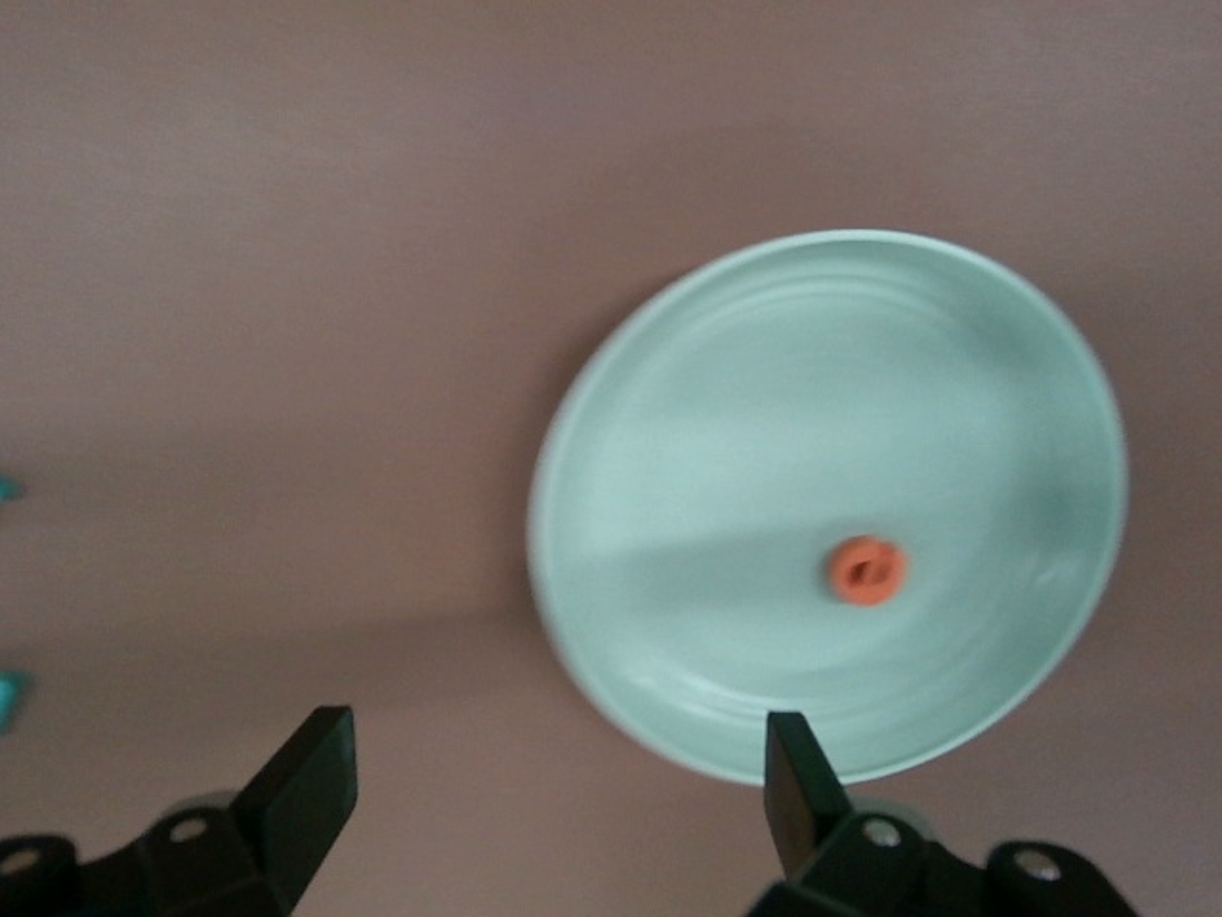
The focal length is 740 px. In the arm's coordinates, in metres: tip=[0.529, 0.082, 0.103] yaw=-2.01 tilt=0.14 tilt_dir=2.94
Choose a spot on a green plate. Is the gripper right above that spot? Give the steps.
Green plate: at (993, 363)
Spot straight below the gripper: (572, 568)
Gap right in the picture ≈ 0.145 m
Gap up in the picture ≈ 0.066 m
Picture right, in the arm's axes = (cos(yaw), sin(yaw)) = (cos(-2.01), sin(-2.01)) = (-0.425, -0.905)
Picture up, in the arm's axes = (-sin(yaw), cos(yaw)) = (0.905, -0.425)
Move = gap right × picture right + gap up × picture up = 0.145 × (-0.425, -0.905) + 0.066 × (0.905, -0.425) = (-0.002, -0.159) m
Goal = tip + move = (0.529, 0.082) + (-0.002, -0.159) = (0.527, -0.077) m
Length of the move = √((-0.002)² + (-0.159)²) = 0.159 m
Lined up (within 0.02 m)? 0.159 ≥ 0.02, so no
